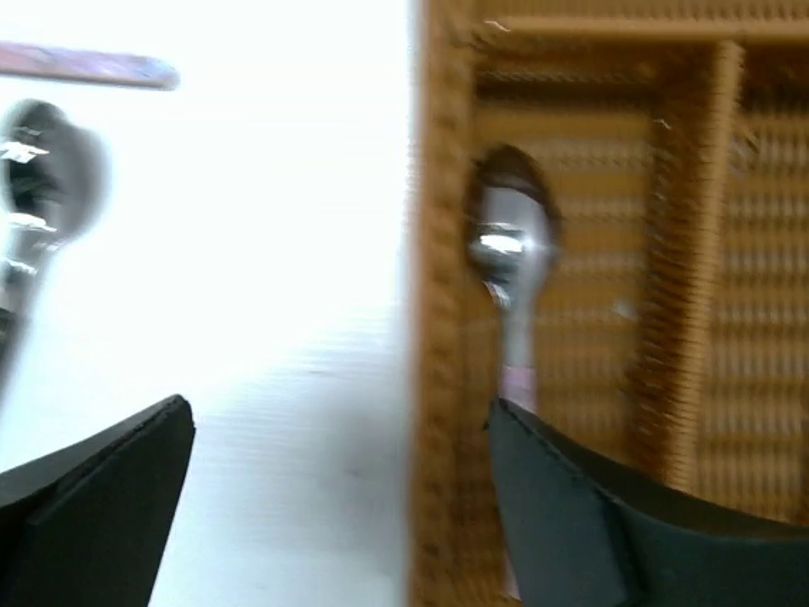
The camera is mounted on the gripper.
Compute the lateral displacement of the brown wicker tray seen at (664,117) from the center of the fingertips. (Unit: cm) right 13.3
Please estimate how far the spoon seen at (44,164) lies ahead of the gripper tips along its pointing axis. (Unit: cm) 12.4
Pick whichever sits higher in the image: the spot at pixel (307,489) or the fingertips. the fingertips
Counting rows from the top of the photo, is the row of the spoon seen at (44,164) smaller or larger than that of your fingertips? smaller
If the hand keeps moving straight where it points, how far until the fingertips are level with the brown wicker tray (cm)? 14.2
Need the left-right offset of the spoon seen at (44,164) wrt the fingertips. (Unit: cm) left 12.8
